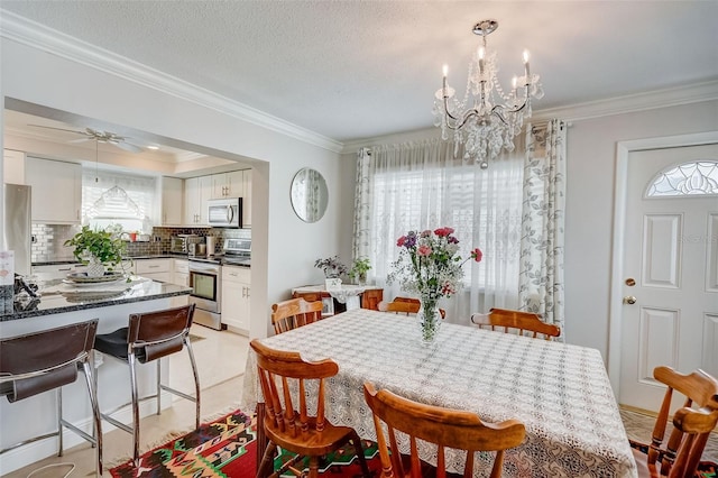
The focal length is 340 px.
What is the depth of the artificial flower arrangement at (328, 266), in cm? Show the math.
Opposite edges: (314, 266), (346, 266)
Real size ≈ 37.7 cm
Apparent size = 346 − 314 = 32 px
Depth = focal length × real size ÷ apparent size = 340 × 37.7 ÷ 32 = 400.6 cm
